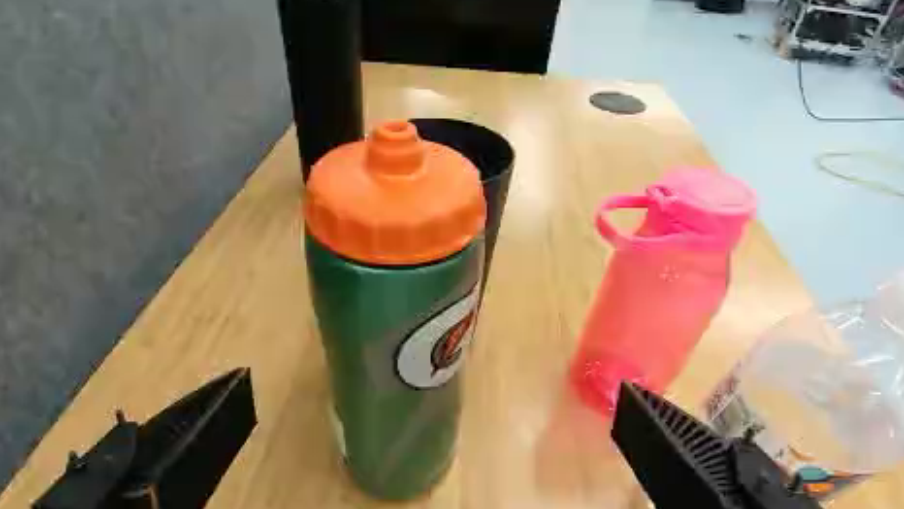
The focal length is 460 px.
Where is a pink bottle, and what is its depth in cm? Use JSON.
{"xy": [660, 284], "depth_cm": 26.1}
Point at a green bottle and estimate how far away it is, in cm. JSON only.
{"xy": [398, 364], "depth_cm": 19.4}
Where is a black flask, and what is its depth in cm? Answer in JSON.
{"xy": [319, 35], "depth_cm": 41.9}
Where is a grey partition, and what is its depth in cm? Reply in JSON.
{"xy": [28, 152], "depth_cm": 30.1}
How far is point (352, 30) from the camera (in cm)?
43.2
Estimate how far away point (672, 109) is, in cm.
75.6
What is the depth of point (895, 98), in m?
2.938
